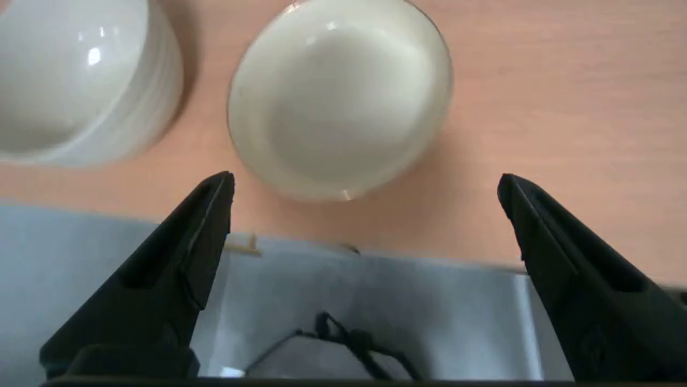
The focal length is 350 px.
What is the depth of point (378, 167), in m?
0.23
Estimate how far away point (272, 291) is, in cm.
104.3
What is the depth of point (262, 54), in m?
0.29
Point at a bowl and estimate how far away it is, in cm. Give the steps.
Position in the image: (341, 82)
Edge pixels: (228, 100), (449, 100)
Size in pixels = 449 - 228 = 221 px
True size: about 16.3 cm
Depth = focal length * true size / size in pixels = 350 * 16.3 / 221 = 25.8 cm
